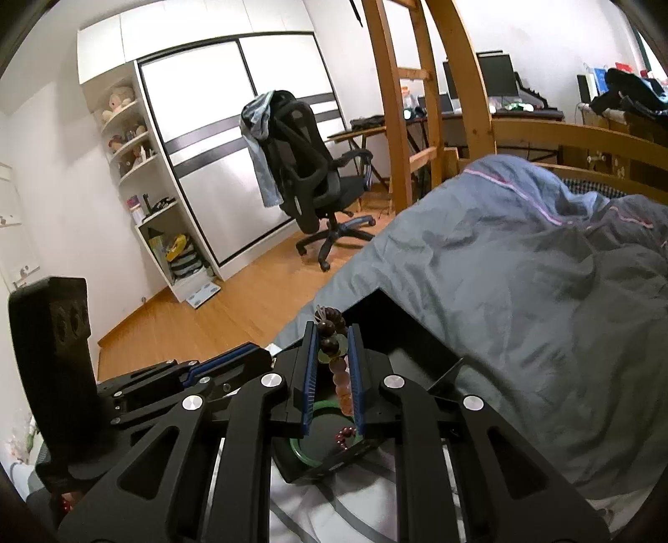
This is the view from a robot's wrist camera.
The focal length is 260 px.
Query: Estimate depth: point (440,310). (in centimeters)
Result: Maybe 26.4 cm.
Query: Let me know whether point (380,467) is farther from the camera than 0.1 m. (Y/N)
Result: Y
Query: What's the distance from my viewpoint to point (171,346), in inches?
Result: Close to 55.1 in.
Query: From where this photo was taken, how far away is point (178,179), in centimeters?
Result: Around 155.8 cm.
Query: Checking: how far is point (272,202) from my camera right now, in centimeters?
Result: Estimated at 137.0 cm.
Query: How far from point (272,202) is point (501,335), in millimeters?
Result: Somewhere around 1337 mm.
